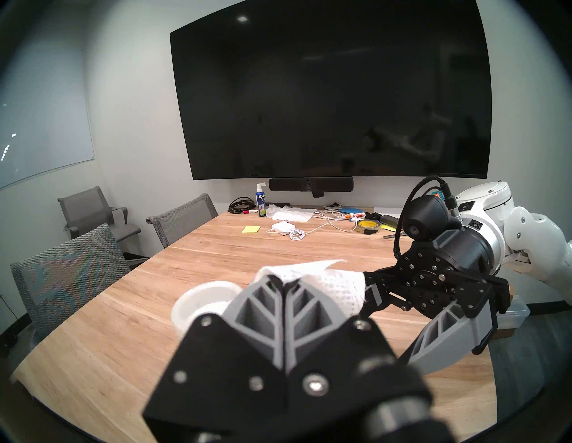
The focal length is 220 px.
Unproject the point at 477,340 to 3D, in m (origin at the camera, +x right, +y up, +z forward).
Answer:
(0.121, -0.075, 0.110)

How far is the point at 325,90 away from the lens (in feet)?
3.247

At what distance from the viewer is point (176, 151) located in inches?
61.97

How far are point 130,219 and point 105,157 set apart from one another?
67.6 centimetres

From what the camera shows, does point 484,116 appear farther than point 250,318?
Yes

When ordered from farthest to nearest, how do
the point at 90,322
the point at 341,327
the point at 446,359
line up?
the point at 90,322
the point at 446,359
the point at 341,327

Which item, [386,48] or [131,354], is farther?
[386,48]

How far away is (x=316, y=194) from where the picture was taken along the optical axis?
126.3 centimetres

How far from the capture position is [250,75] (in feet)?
3.527

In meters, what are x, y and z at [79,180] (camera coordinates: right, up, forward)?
(-2.067, 0.395, 1.851)

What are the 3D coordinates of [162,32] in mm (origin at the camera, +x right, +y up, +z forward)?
(-868, 1335, 1248)

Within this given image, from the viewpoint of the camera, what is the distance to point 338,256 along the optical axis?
2.530 feet

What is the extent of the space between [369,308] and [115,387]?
52.0 cm

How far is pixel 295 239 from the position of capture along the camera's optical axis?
3.056 feet

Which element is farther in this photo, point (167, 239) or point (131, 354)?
point (167, 239)

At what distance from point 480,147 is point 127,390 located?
4.772 ft

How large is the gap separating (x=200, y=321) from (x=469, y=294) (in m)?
0.168

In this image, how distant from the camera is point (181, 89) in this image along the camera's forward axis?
1231 millimetres

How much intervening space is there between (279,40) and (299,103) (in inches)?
12.91

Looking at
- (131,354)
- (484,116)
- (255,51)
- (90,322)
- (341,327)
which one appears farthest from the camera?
(255,51)

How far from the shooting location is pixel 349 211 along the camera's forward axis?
1.182 metres

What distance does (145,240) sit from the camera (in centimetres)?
212.2

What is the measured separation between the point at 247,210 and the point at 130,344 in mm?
982
